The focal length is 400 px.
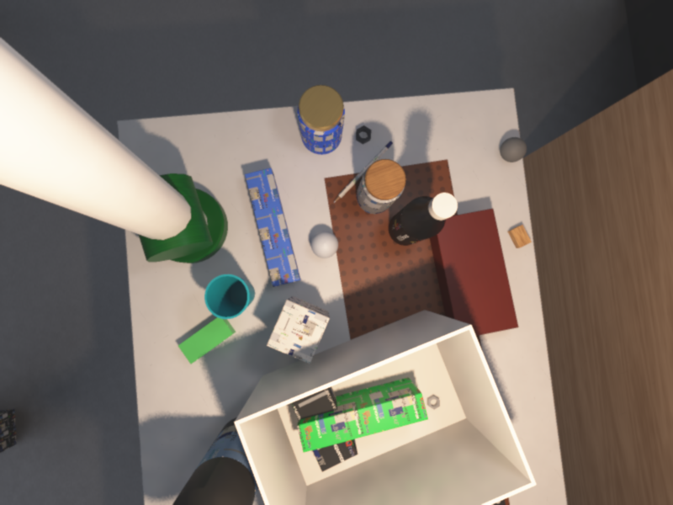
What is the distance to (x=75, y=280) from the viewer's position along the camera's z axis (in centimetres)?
144.0

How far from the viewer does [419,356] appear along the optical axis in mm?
693

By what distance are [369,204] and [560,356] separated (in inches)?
36.29

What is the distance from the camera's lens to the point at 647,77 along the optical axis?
1501 mm

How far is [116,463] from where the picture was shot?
1407mm

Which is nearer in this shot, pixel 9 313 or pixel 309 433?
pixel 309 433

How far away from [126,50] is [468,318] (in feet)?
5.119

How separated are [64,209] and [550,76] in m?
1.881

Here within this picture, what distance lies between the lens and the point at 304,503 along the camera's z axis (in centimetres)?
61.7

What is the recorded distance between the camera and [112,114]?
148.1cm

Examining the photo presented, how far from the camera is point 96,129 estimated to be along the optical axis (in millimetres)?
295

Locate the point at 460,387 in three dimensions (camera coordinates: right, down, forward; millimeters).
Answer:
(198, 215, 642)

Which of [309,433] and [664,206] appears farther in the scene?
[664,206]

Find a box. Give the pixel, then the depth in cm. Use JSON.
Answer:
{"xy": [272, 227], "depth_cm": 66.3}

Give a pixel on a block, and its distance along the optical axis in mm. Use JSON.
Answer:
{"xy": [206, 339], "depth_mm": 663}

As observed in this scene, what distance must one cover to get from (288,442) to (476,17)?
162.9 cm

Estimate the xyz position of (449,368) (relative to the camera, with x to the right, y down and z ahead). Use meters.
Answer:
(0.187, 0.191, 0.666)

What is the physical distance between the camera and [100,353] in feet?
4.685

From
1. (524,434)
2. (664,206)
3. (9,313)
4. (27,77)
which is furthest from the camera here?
(9,313)

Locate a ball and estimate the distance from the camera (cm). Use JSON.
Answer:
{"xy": [324, 244], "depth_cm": 65.6}
